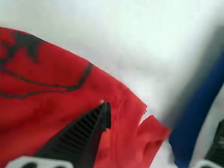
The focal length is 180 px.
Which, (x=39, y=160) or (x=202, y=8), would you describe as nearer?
(x=39, y=160)

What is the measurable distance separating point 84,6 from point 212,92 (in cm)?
12.8

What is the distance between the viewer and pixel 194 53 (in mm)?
156

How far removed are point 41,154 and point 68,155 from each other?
1.2 cm

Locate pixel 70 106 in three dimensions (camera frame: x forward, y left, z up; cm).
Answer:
(13.8, 3.1, -1.7)

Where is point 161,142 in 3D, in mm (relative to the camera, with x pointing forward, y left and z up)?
(159, -43, -51)

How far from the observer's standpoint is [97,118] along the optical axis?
11.4 cm

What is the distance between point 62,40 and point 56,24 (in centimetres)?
1.4

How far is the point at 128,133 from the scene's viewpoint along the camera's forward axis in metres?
0.151

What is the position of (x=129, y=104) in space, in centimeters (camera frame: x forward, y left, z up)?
(14.9, -1.4, -1.7)

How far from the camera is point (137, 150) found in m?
0.153

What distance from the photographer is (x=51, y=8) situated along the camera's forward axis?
149 mm

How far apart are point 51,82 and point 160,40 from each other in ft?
0.310

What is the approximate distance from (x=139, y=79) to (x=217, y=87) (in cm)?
6.5

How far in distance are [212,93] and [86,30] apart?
118 mm

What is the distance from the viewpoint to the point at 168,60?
15.7 cm

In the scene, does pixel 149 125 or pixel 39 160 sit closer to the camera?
pixel 39 160

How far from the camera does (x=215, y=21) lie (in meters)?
0.152

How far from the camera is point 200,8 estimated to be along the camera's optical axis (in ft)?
0.494

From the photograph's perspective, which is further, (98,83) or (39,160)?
(98,83)

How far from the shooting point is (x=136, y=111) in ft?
0.494
